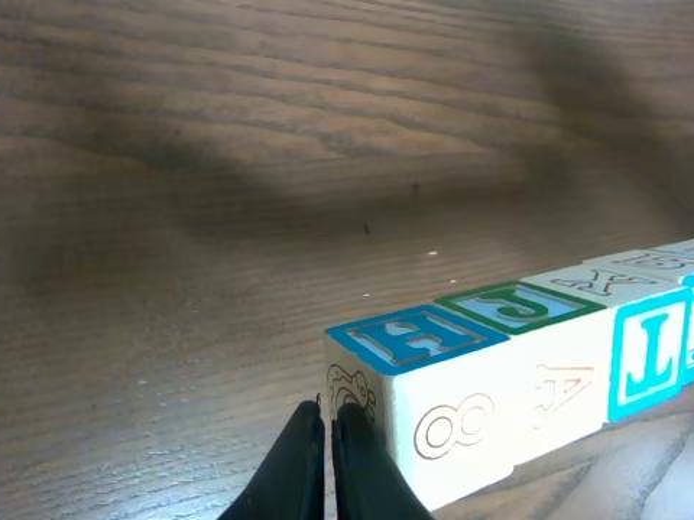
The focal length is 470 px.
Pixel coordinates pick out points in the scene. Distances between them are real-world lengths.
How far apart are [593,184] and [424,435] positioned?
279 mm

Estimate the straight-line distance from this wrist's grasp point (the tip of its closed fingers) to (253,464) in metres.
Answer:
0.105

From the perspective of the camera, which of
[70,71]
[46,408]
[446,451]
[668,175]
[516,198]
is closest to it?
[446,451]

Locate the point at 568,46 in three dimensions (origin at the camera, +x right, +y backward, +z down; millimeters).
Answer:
(152, -325, -147)

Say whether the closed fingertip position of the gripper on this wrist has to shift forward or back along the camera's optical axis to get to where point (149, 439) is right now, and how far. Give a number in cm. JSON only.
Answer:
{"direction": "forward", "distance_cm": 7.4}

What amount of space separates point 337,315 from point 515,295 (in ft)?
0.345

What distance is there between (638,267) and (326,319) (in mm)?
120

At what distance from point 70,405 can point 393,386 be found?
13.4 centimetres

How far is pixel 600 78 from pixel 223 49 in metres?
0.268

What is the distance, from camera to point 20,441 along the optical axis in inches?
5.99

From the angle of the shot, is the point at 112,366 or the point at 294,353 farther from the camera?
the point at 294,353

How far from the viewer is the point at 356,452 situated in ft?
0.232

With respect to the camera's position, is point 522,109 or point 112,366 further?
point 522,109

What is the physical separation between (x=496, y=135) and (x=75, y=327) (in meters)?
0.238

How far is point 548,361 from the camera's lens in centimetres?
9.8

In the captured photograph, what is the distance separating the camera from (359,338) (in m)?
0.098

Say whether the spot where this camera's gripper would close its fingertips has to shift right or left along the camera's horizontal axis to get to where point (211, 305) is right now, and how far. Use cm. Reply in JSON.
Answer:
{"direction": "left", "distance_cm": 5.1}

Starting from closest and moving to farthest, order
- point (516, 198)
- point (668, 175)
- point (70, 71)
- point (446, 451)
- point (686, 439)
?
point (446, 451), point (70, 71), point (516, 198), point (686, 439), point (668, 175)

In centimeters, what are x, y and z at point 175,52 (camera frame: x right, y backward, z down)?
(-7.4, -20.0, -9.0)

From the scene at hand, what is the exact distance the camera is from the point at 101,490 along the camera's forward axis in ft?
0.524

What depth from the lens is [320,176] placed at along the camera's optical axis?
221mm

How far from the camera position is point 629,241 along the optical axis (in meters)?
0.313

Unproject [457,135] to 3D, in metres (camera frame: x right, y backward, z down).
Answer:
(0.062, -0.264, -0.070)

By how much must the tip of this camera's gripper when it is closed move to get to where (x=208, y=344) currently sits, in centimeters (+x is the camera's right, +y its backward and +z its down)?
(-5.1, -8.9, 0.0)

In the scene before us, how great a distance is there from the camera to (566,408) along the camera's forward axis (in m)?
0.102

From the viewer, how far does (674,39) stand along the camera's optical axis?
38.9 cm
